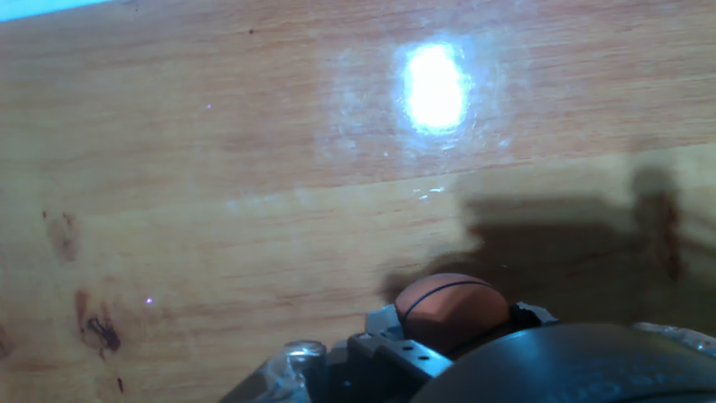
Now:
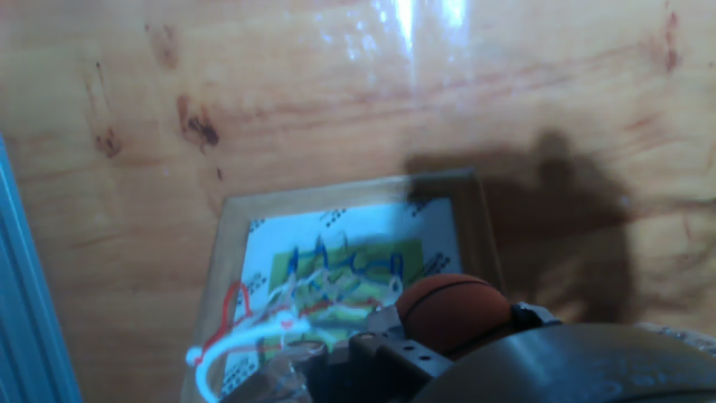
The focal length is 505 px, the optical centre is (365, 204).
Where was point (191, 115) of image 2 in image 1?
[91, 314]
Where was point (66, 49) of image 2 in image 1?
out of view
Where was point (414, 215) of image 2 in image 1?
out of view
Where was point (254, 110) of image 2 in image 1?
[160, 310]
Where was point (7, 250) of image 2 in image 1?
out of view
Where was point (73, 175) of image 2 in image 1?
out of view
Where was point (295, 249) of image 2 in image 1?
out of view
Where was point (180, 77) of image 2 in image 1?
[78, 271]
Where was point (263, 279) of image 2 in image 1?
out of view
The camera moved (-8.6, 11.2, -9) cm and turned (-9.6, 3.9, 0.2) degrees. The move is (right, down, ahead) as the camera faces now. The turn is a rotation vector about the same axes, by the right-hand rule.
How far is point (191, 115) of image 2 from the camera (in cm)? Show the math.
Same point in image 1: (91, 314)
Lens distortion: small
Corrected for the turn = (91, 314) rotated by (9.6, -3.9, -0.2) degrees = (52, 231)
Parallax in x = 52 - 191 = -139 px
Pixels from centre = 52 - 365 = -313 px
Depth = (focal length * move right - pixels from centre * move ahead) / parallax = (505 * (-8.6) - (-313) * (-9)) / (-139) = (-4343 - 2817) / (-139) = -7160 / (-139) = 51.5 cm
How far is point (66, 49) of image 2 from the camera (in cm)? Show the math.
Same point in image 1: out of view, so can't triangulate
Estimated depth ~ 50.4 cm
